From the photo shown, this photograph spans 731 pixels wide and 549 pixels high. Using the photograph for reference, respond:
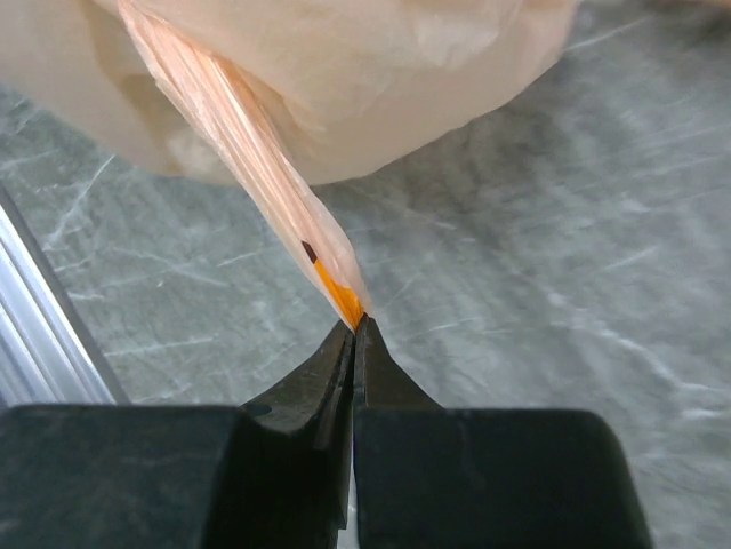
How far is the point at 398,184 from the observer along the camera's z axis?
274 mm

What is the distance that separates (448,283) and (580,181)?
0.094 meters

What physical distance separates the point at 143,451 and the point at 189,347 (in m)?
0.308

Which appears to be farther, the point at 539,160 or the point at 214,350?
the point at 214,350

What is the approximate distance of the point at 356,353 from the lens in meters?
0.111

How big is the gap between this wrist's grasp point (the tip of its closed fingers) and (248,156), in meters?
0.064

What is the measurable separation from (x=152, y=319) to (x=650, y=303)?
322 millimetres

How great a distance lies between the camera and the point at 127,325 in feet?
1.065

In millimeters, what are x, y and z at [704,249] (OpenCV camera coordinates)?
(180, -12, 242)

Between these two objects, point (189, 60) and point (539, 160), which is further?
point (539, 160)

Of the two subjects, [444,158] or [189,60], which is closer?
[189,60]

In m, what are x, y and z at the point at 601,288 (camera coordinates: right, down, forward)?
(0.130, 0.009, 0.255)

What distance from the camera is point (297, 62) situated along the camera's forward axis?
0.132 metres

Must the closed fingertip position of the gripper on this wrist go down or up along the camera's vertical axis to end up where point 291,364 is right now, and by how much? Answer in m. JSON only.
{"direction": "down", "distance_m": 0.043}

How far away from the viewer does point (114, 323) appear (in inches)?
12.87

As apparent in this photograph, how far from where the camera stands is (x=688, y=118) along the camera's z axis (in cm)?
23.8

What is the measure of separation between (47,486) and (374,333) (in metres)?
0.098

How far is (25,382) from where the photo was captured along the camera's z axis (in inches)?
13.69

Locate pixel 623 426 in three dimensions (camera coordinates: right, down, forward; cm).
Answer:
(14.5, 8.9, 25.9)

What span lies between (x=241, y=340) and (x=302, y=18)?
226mm

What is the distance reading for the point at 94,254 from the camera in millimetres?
325

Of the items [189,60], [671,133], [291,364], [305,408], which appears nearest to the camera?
[305,408]

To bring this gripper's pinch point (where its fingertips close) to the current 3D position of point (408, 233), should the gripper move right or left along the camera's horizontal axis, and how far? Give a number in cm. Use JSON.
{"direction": "right", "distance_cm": 2.6}

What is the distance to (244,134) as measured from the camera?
0.128m

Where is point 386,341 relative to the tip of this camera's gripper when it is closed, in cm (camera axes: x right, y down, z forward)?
(1.3, 2.5, 13.5)

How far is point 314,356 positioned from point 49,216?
325 millimetres

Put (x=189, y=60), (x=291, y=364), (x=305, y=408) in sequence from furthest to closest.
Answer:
(x=291, y=364) → (x=189, y=60) → (x=305, y=408)
